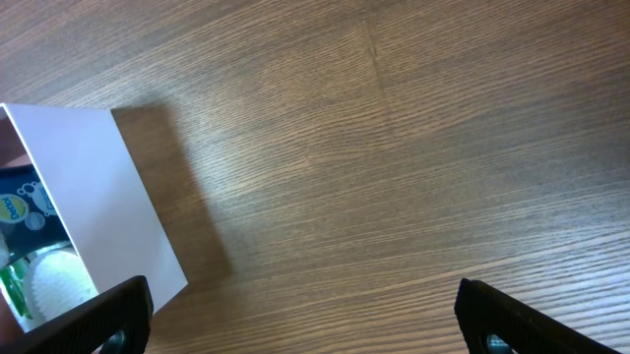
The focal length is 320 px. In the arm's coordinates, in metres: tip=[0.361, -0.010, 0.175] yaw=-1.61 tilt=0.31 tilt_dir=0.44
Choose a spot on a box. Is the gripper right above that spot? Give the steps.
Box: at (62, 139)
Spot straight below the gripper: (344, 184)
Offset right in the image ~ -0.218 m
Offset up in the image ~ 0.038 m
Image right, in the arm's axes = (cos(yaw), sin(yaw)) = (cos(-1.61), sin(-1.61)) = (-0.039, -0.999)
Image up, in the arm's axes = (-sin(yaw), cos(yaw)) = (0.999, -0.039)
Move = offset right * image right + offset up * image up = -0.218 * (-0.039, -0.999) + 0.038 * (0.999, -0.039) = (0.046, 0.216) m
New position = tip + move = (0.361, -0.010) + (0.046, 0.216) = (0.407, 0.206) m
Length of the move = sqrt(0.046**2 + 0.216**2) = 0.221 m
Lined up (within 0.02 m)? 0.221 >= 0.02, so no
